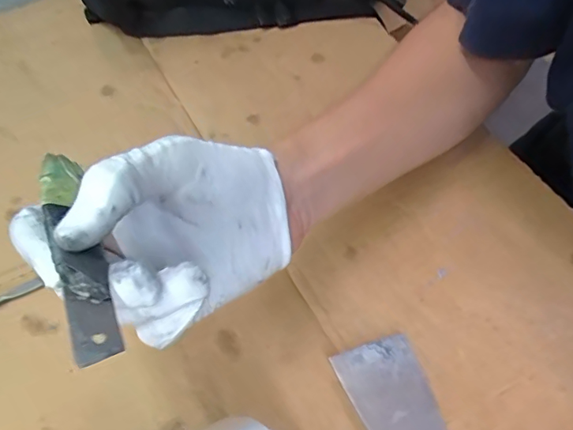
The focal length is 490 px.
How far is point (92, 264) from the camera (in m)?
0.196
